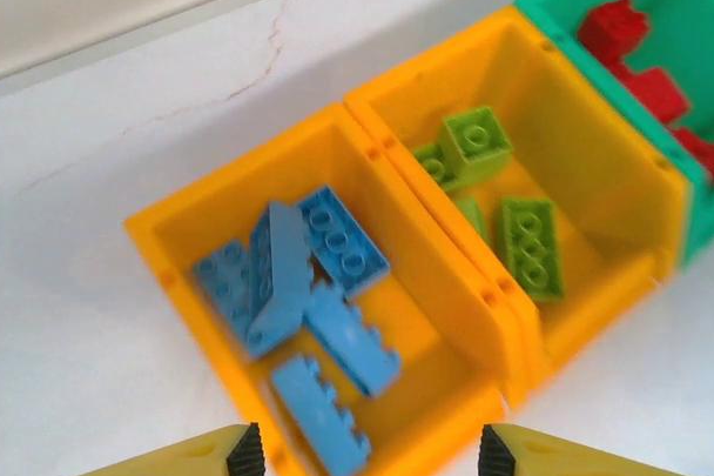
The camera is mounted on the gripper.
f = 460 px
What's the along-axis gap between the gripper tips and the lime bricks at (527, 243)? approx. 191 mm
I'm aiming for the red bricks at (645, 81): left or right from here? right
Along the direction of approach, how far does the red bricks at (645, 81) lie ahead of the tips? approx. 234 mm
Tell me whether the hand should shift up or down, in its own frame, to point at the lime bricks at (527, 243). down
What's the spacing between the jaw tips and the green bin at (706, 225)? approx. 277 mm
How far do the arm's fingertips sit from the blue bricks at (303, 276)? approx. 144 mm
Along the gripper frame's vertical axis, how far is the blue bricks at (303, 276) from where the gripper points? down by 28 mm
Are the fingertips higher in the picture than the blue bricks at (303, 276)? no
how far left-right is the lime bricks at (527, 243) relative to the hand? right by 97 mm
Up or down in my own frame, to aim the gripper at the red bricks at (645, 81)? up
